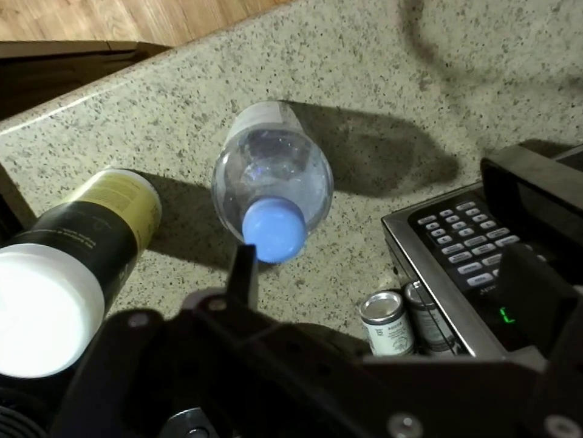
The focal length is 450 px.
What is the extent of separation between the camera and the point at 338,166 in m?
0.471

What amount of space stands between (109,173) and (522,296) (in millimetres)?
396

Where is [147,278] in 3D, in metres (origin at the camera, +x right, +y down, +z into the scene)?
(-0.162, 0.067, 0.504)

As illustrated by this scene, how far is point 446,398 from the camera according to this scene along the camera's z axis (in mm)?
86

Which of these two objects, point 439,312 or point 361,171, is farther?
point 361,171

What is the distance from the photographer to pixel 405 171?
1.567 ft

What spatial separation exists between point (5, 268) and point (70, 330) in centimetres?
5.3

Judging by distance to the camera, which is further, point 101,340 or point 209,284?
point 209,284

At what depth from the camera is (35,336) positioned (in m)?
0.278

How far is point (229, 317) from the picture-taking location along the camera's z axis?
11.1cm

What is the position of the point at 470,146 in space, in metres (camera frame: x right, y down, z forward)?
(0.191, -0.077, 0.472)

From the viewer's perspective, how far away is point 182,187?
46.9 cm

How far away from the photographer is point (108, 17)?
3.844 feet

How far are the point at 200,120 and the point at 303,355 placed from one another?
1.278ft

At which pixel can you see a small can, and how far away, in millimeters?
[388,335], 486 millimeters

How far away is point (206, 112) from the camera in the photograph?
44.3cm

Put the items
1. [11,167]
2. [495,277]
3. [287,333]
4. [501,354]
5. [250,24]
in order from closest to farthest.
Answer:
[287,333] < [501,354] < [495,277] < [250,24] < [11,167]

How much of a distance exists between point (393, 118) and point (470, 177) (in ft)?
0.366
